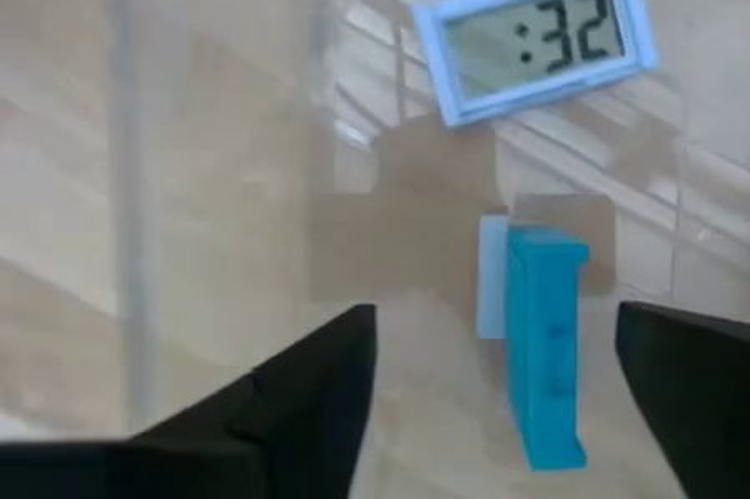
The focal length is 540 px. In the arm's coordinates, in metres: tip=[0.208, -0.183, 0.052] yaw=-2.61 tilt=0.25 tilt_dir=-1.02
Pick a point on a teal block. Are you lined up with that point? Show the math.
Teal block: at (543, 344)
Spot straight below the gripper: (486, 269)
Gap right in the image: about 0.013 m
Gap up in the image: about -0.013 m
Image right, in the arm's axes = (cos(yaw), sin(yaw)) = (cos(-2.61), sin(-2.61)) = (-0.862, -0.507)
Image up, in the arm's axes = (-sin(yaw), cos(yaw)) = (0.507, -0.862)
Move = gap right * image right + gap up * image up = 0.013 * (-0.862, -0.507) + (-0.013) * (0.507, -0.862) = (-0.018, 0.005) m
Goal = tip + move = (0.208, -0.183) + (-0.018, 0.005) = (0.190, -0.178) m
Distance to move = sqrt((-0.018)^2 + 0.005^2) = 0.019 m
Lined up (within 0.02 m)? 0.019 < 0.02, so yes
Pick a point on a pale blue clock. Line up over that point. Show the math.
Pale blue clock: at (542, 34)
Spot straight below the gripper: (486, 269)
Gap right in the image: about 0.015 m
Gap up in the image: about 0.070 m
Image right, in the arm's axes = (cos(yaw), sin(yaw)) = (cos(-2.61), sin(-2.61)) = (-0.862, -0.507)
Image up, in the arm's axes = (-sin(yaw), cos(yaw)) = (0.507, -0.862)
Move = gap right * image right + gap up * image up = 0.015 * (-0.862, -0.507) + 0.070 * (0.507, -0.862) = (0.023, -0.068) m
Goal = tip + move = (0.208, -0.183) + (0.023, -0.068) = (0.231, -0.251) m
Distance to move = sqrt(0.023^2 + (-0.068)^2) = 0.072 m
Already lined up (within 0.02 m)? 0.072 >= 0.02, so no
